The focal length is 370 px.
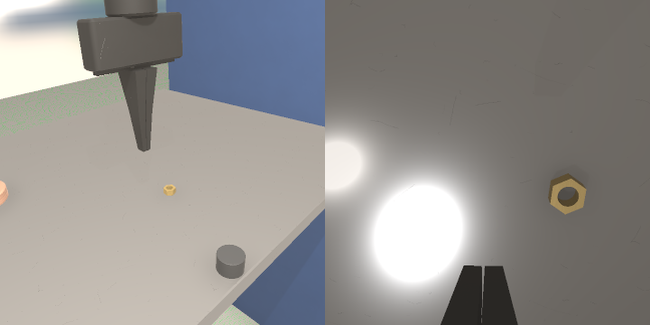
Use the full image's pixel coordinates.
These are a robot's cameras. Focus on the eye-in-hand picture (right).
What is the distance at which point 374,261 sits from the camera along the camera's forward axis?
0.242m

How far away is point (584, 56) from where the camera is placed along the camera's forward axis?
20.4 centimetres

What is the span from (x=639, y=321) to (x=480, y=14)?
219mm

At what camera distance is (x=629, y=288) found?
24.2 centimetres

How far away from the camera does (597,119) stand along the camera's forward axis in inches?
8.38

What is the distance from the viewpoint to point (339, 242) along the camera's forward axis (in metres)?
0.239

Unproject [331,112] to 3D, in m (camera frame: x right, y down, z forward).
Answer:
(-0.090, -0.029, 0.216)

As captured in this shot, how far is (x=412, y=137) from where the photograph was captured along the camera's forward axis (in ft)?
0.717

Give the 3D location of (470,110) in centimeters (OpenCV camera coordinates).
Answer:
(-1.0, -3.0, 21.3)

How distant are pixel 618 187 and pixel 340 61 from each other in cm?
17.5

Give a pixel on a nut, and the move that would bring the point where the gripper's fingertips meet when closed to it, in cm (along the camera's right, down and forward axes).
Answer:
(570, 202), offset (5.0, -1.8, 9.1)

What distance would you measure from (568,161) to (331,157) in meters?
0.141

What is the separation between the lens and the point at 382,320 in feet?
0.834

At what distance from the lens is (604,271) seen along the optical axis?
0.239 metres
